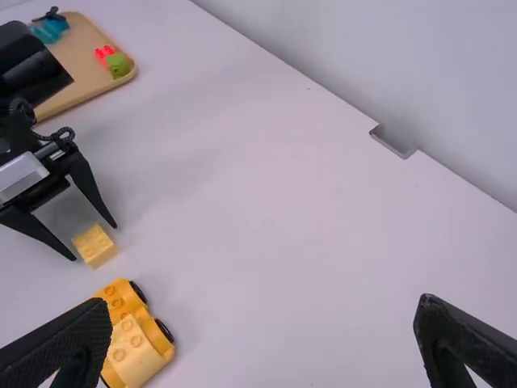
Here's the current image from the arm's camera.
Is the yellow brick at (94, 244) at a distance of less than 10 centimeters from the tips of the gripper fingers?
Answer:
no
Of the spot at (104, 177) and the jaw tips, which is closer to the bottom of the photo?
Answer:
the jaw tips
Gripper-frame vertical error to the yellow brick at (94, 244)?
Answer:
down by 11.8 centimeters
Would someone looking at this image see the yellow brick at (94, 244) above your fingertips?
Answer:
yes
